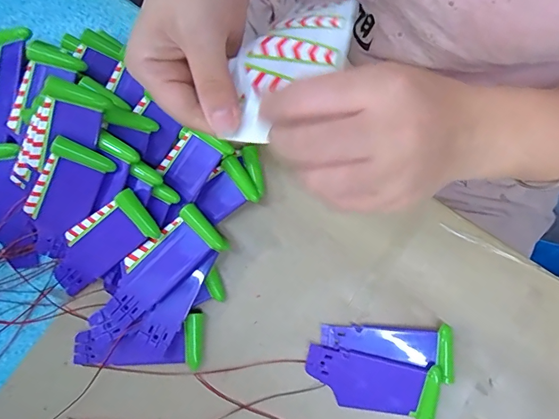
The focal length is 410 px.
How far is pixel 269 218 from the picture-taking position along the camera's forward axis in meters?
0.306

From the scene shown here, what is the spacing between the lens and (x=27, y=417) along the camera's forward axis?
0.292m

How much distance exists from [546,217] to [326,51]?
0.365 meters

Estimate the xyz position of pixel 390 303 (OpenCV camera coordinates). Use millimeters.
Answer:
(80, 68, 289)

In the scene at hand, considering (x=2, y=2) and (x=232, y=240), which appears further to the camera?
(x=2, y=2)

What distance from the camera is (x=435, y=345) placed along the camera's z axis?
0.896 ft

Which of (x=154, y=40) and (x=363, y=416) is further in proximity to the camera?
(x=363, y=416)

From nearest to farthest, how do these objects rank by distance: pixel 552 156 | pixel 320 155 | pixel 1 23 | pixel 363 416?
pixel 320 155
pixel 552 156
pixel 363 416
pixel 1 23

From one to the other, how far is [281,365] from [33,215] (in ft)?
0.648

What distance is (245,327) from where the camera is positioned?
0.293 m

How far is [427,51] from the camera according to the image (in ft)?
0.825

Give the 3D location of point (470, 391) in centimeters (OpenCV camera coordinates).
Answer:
(13.2, 12.6, 27.6)

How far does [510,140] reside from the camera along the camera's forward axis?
20.9cm

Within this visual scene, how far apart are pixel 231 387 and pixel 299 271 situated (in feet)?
0.302

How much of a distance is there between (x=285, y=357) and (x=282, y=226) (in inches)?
3.64

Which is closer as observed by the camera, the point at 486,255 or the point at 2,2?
the point at 486,255

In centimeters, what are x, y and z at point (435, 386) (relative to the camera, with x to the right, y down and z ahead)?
(10.3, 11.7, 26.4)

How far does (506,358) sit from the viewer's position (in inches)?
10.94

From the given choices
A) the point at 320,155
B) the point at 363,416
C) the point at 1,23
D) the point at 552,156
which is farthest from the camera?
the point at 1,23

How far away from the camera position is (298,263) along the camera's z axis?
0.987 feet

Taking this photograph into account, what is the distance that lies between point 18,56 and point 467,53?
30.9 cm

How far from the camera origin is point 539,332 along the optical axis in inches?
10.98

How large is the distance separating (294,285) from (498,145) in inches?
6.45
